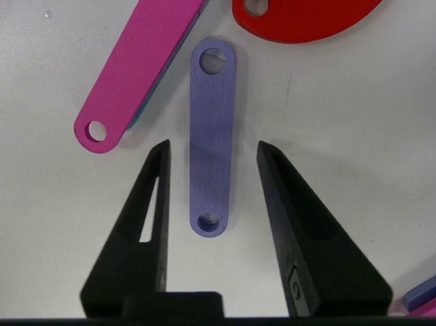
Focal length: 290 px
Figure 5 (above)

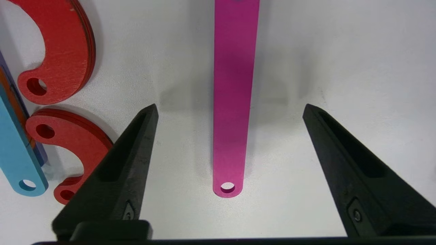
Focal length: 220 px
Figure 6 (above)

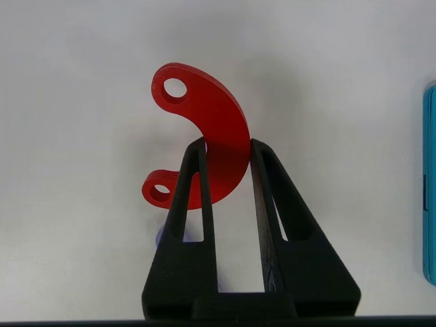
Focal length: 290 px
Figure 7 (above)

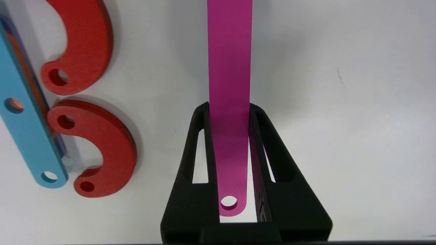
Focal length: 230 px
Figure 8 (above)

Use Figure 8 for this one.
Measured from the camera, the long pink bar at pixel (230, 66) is one hundred six millimetres away.
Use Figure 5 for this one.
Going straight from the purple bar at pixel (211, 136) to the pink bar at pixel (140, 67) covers forty-one millimetres.
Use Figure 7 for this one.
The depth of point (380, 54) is one hundred seventy-seven millimetres.
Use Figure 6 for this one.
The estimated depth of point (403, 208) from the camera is sixty-five millimetres.
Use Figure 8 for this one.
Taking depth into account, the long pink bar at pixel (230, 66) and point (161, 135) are seventy millimetres apart.
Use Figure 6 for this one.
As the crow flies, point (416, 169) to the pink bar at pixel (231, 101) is one hundred forty-nine millimetres.
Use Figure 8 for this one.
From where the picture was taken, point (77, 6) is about one hundred five millimetres away.
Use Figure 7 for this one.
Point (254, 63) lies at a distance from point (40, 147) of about one hundred forty millimetres.
